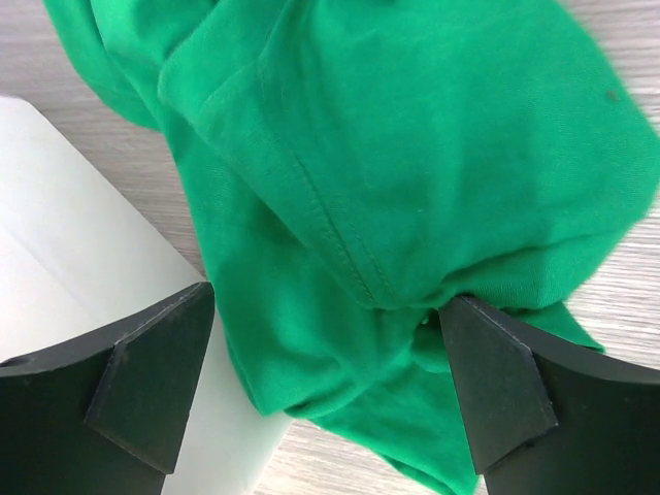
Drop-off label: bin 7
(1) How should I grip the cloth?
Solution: Pinch a raised fold gently.
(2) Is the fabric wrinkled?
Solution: Yes, the fabric is crumpled with several folds.
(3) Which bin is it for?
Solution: It should go in bin 7.
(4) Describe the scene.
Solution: A crumpled green cloth with visible stitching lies on a greyish wood-grain surface. A smooth white object is at the lower left, and two dark gripper fingers reach in from the bottom edge.
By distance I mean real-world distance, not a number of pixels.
(5) Compute the norm of the vector from the spot at pixel <468, 208> to the spot at pixel <127, 164>.
Solution: about 202 mm
(6) Tell me the distance between the spot at pixel <55, 98> and the t-shirt at <413, 155>.
Solution: about 233 mm
